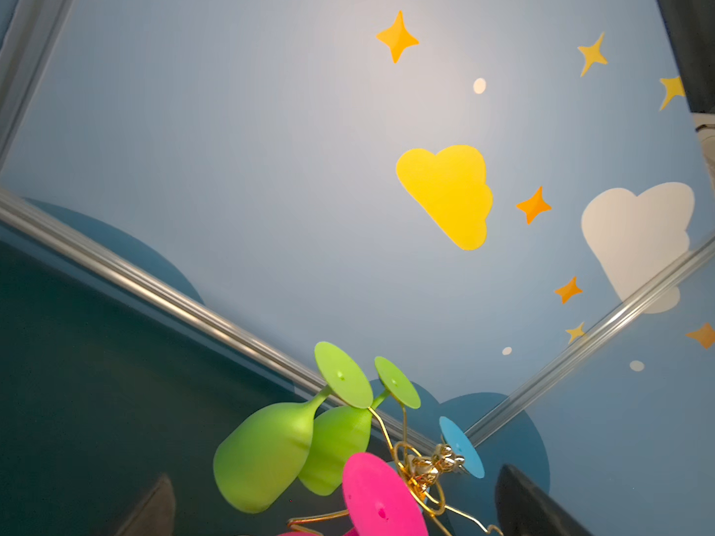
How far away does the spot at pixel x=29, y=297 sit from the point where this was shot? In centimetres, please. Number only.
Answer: 44.6
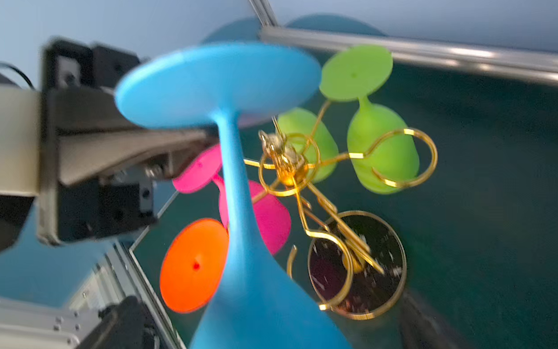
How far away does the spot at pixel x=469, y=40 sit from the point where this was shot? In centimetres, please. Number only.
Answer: 55.2
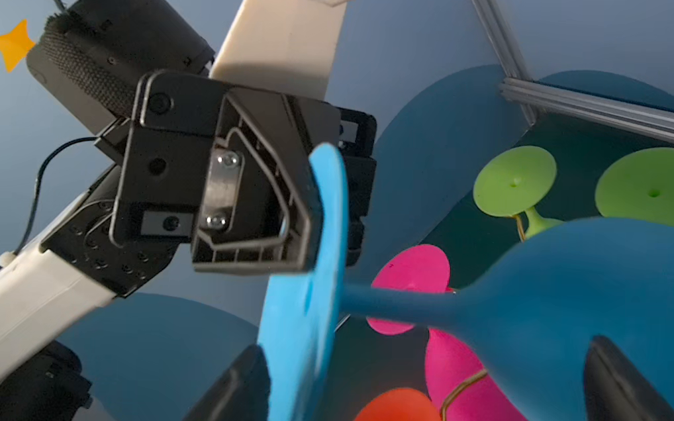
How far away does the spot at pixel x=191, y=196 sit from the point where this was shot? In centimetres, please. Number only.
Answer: 19.0
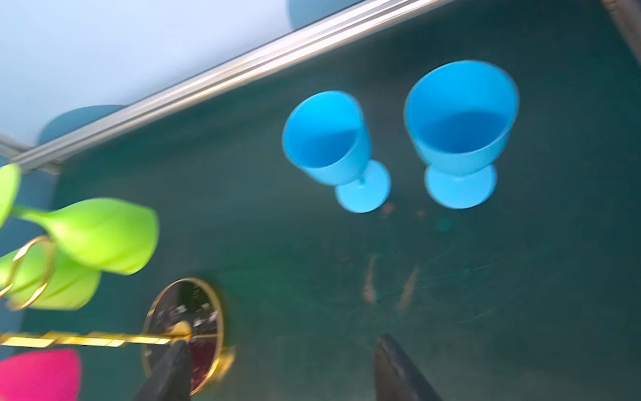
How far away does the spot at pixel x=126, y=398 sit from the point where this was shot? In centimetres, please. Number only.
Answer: 52.7
